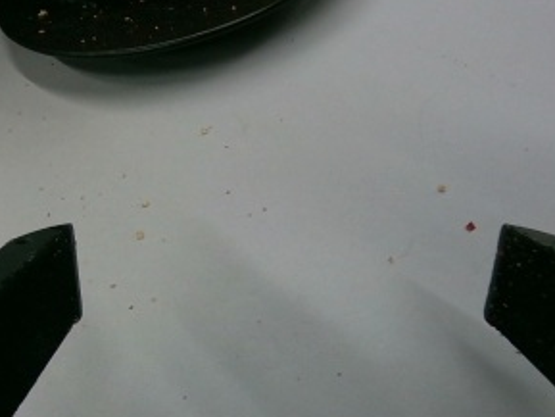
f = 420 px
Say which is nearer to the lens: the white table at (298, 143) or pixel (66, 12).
Should be the white table at (298, 143).
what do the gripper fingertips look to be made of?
Black rubber or plastic, it seems.
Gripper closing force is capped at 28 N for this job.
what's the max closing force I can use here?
The closing force is capped at 28 N.
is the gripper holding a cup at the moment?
No, nothing is between the fingers.
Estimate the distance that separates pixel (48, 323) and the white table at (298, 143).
About 10.9 centimetres, straight-line.
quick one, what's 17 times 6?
17 times 6 is 102.
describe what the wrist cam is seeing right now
A pale, plain surface with small crumbs and specks scattered across it. A dark, round-edged item is partly visible at the top left, and two black gripper fingers come in from the left and right sides.
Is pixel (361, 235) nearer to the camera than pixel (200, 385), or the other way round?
Pixel (200, 385) is nearer.
